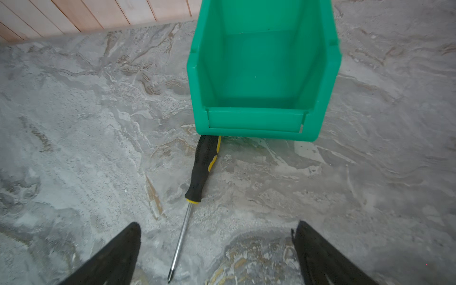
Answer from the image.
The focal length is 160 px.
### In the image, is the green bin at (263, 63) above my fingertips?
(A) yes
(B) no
(A) yes

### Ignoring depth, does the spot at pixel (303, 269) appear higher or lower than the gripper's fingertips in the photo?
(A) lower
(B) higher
(A) lower

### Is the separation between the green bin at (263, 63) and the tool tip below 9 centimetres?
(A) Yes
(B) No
(B) No

